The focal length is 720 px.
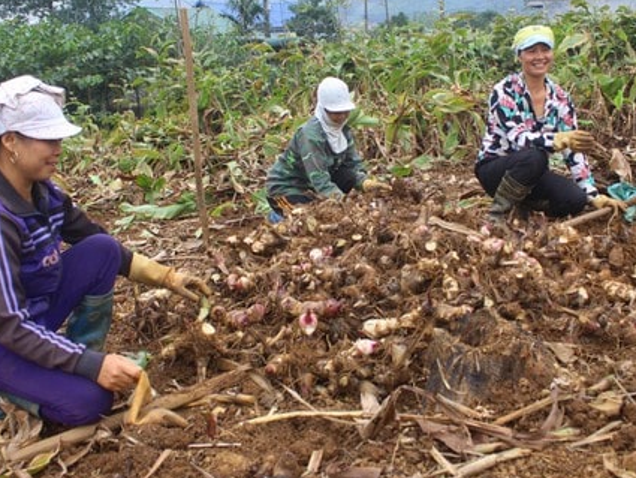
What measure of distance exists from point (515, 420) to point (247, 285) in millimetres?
1100

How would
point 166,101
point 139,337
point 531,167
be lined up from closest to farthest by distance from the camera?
point 139,337, point 531,167, point 166,101

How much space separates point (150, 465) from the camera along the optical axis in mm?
1772

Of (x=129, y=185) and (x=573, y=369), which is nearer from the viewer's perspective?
(x=573, y=369)

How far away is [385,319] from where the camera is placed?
221 centimetres

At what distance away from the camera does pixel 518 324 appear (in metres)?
2.25

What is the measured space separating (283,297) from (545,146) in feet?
5.47

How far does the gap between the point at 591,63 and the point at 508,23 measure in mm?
2459

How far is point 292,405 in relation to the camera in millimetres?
2049

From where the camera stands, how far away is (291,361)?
2146mm

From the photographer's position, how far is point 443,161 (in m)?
5.14

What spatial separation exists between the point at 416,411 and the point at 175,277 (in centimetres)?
95

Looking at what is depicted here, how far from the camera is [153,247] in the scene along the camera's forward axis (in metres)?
3.91

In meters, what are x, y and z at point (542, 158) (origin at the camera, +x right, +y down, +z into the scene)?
(1.05, -0.38, 3.37)

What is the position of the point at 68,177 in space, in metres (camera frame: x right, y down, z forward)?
(-2.01, -0.49, 5.68)

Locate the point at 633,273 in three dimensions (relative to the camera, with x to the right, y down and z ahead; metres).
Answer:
(1.16, 0.13, 2.67)

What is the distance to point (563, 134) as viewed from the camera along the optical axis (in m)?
3.23

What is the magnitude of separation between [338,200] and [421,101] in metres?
2.38

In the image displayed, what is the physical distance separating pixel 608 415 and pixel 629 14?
22.5 feet

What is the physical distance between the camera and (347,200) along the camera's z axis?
316cm

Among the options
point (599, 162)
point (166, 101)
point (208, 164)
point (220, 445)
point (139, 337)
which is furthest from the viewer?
point (166, 101)
